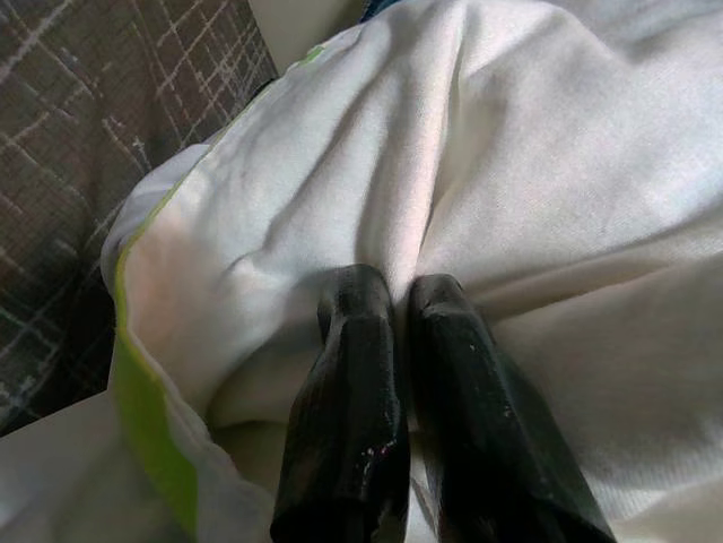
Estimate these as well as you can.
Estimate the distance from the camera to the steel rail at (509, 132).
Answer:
I can't spot any steel rail.
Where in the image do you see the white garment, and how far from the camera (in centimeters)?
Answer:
(508, 146), 10.0 centimeters
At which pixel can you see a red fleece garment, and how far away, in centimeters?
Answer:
No red fleece garment in view, so I can't say.
